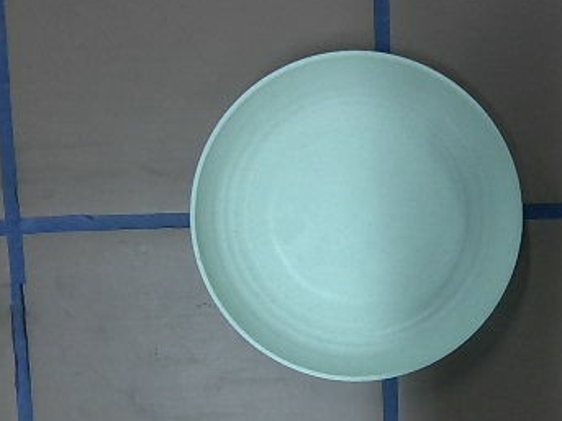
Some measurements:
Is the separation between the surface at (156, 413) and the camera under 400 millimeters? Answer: no
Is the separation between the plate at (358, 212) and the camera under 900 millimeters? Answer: yes
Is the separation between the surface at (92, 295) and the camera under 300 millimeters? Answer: no
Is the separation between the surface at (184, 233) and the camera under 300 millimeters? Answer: no
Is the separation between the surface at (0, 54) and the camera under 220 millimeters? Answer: no
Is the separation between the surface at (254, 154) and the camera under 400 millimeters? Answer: no
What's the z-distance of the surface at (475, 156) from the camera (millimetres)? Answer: 456 millimeters
